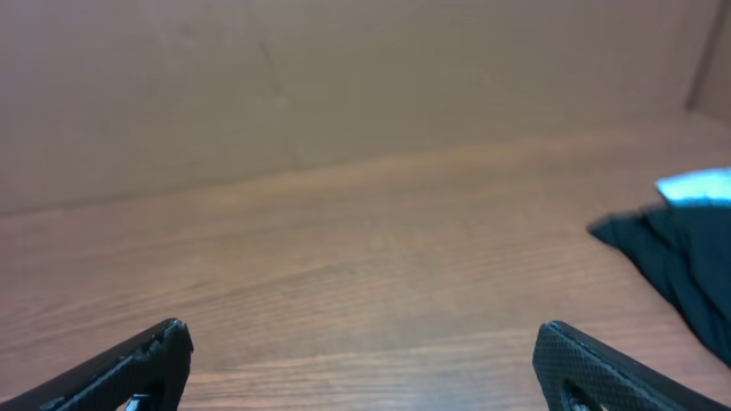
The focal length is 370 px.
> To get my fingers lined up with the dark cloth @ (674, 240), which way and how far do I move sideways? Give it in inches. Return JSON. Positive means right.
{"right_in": 11.9}
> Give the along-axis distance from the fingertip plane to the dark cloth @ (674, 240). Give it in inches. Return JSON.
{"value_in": 9.5}
